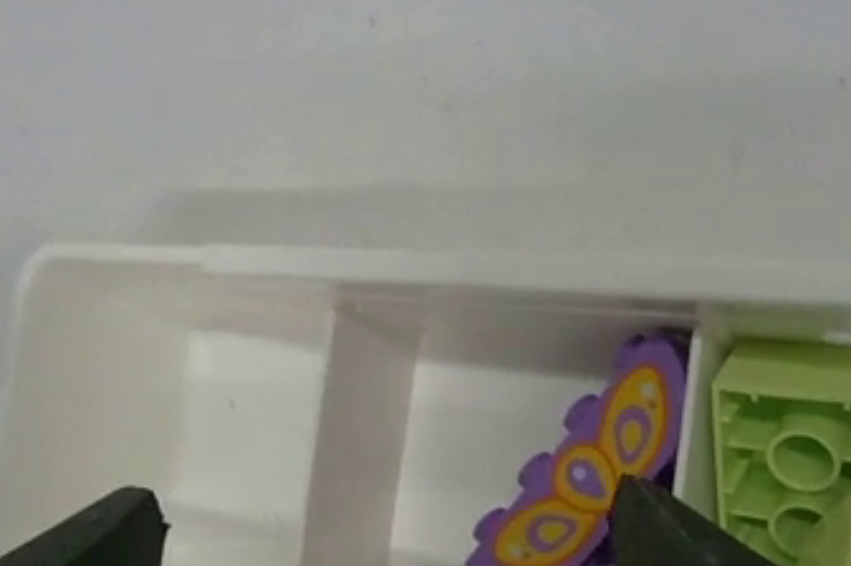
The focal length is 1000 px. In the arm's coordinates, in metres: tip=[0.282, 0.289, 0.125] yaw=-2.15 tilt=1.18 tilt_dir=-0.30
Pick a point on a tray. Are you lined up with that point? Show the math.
Tray: at (114, 281)
Spot straight below the gripper: (563, 526)
Offset right in the image ≈ -0.123 m
Offset up in the image ≈ 0.071 m
Image right, in the arm's axes = (cos(yaw), sin(yaw)) = (cos(-2.15), sin(-2.15)) = (-0.547, -0.837)
Image up, in the arm's axes = (-sin(yaw), cos(yaw)) = (0.837, -0.547)
Move = offset right · image right + offset up · image up = -0.123 · (-0.547, -0.837) + 0.071 · (0.837, -0.547) = (0.127, 0.064) m
Target = tip + move = (0.282, 0.289) + (0.127, 0.064) = (0.409, 0.353) m
Length of the move = √(0.127² + 0.064²) = 0.142 m
Lined up (within 0.02 m)? 0.142 ≥ 0.02, so no
